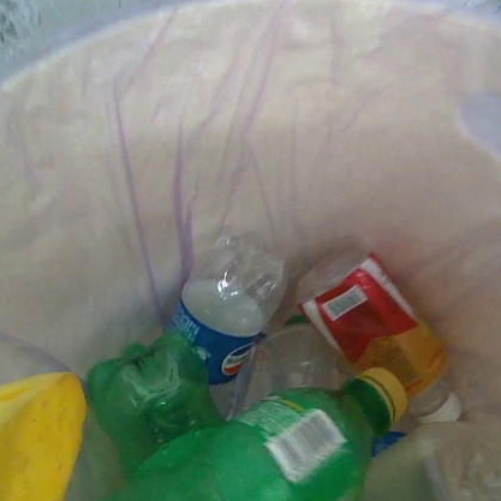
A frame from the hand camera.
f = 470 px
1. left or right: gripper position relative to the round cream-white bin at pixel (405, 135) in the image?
left
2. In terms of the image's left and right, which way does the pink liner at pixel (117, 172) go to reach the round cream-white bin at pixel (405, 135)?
right
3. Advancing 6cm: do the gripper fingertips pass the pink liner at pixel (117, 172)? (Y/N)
N
